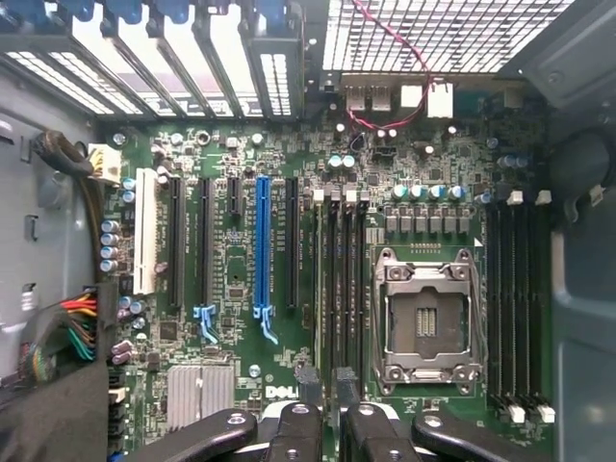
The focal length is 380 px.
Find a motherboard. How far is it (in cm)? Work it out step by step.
Position in the image: (274, 250)
Edges: (120, 282), (531, 274)
Apparent size = sqrt((531 - 120)^2 + (282 - 274)^2) = 411 px
Physical size: about 29.4 cm
Distance = focal length * physical size / apparent size = 380 * 29.4 / 411 = 27.2 cm
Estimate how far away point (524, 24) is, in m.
0.19
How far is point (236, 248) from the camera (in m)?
0.27
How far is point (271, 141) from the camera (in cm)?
27.5
